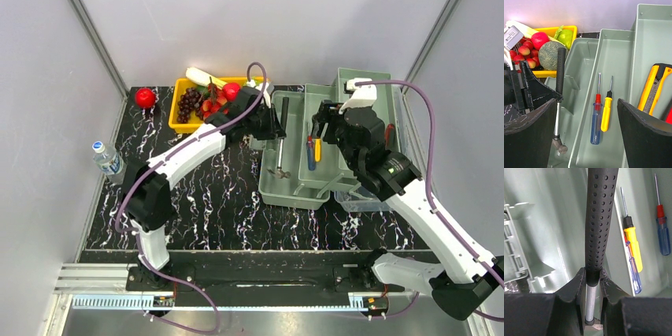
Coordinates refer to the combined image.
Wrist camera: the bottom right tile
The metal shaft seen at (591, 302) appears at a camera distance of 160mm.
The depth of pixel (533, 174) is 283mm.
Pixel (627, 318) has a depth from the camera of 32mm.
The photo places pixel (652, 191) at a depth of 270mm.
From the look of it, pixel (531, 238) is 284mm from the camera.
